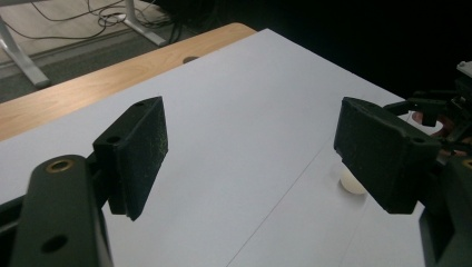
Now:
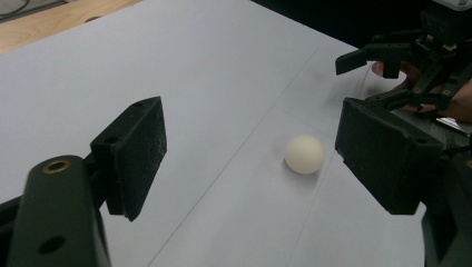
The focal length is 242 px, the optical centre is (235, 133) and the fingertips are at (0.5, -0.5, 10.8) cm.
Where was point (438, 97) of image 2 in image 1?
[467, 146]
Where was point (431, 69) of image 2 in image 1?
[463, 123]
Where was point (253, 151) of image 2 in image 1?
[315, 172]
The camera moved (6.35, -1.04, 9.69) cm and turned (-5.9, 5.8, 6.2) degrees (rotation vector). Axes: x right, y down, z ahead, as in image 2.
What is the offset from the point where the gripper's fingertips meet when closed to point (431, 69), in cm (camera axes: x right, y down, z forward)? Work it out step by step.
In image 1: (463, 123)
Lens distortion: small, but the point shifts too little to triangulate reliably
Estimated depth: about 25.3 cm
Right of the camera: about 20.7 cm
Down from the camera: about -6.8 cm
Offset = (right, down, depth) - fingertips = (20.7, -6.8, 25.3) - (0.5, -0.5, 10.8) = (20.2, -6.3, 14.5) cm
Between the fingers? no
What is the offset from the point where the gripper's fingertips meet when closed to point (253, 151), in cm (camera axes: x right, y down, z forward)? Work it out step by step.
In image 1: (315, 172)
Lens distortion: small
Corrected for the turn = (315, 172) rotated by (5.9, -5.8, -6.2) degrees = (290, 139)
Disparity in x = 290 - 253 = 37 px
Pixels from centre = 290 - 235 = 55 px
Depth = (focal length * move right - pixels from centre * move ahead) / disparity = (242 * 6.35 - 55 * 9.69) / 37 = (1536.7 - 532.95) / 37 = 1003.75 / 37 = 27.1 cm
Right of the camera = (x - centre x) * depth / focal length = (253 - 235) * 27.1 / 242 = 2.0 cm
Down from the camera = (y - centre y) * depth / focal length = (151 - 133) * 27.1 / 242 = 2.0 cm
Offset = (right, down, depth) - fingertips = (2.0, 2.0, 27.1) - (0.5, -0.5, 10.8) = (1.5, 2.5, 16.3) cm
Between the fingers? no
